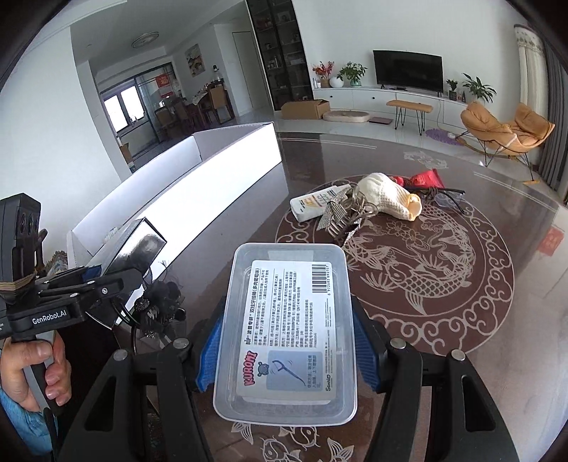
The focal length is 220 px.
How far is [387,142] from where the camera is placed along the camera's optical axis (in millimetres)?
500

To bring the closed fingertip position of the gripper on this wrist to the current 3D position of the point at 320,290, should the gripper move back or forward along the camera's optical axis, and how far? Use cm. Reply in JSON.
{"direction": "back", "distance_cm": 3.2}

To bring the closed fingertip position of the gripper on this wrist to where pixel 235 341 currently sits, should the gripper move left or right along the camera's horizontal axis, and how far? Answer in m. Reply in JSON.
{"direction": "left", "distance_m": 0.022}

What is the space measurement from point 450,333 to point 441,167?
376 millimetres

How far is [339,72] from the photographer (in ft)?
7.43

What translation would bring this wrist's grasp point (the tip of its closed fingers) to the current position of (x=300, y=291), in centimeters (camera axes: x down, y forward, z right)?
(-1.6, -3.4, 0.5)

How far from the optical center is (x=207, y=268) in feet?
0.97

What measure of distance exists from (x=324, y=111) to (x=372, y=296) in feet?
9.63

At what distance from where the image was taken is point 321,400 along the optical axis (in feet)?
0.22

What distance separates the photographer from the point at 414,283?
21.6 cm

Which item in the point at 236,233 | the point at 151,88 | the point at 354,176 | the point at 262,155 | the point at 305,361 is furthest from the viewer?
the point at 151,88

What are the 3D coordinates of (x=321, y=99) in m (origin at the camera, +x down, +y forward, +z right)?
(-1.961, 2.478, 0.471)

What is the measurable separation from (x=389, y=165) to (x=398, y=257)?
10.20 inches

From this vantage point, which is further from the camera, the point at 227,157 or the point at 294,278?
the point at 227,157

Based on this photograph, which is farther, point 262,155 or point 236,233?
point 262,155

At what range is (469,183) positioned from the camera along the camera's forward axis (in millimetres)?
320

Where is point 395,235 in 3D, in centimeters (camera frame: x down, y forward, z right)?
(-1.1, 27.1, 14.7)

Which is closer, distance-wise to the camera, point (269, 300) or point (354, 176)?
point (269, 300)

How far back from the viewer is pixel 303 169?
451mm

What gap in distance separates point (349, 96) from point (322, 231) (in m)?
2.88

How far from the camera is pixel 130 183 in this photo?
481 millimetres

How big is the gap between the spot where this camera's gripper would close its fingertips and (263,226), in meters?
0.22

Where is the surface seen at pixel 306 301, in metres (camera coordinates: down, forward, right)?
(0.025, 0.093, 0.008)

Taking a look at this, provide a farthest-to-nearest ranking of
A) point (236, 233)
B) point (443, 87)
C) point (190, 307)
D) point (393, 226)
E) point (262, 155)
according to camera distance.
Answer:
1. point (443, 87)
2. point (262, 155)
3. point (236, 233)
4. point (393, 226)
5. point (190, 307)

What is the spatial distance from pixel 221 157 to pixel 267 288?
33.7 cm

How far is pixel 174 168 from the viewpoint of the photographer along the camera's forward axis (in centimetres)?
57.6

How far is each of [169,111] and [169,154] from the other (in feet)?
15.82
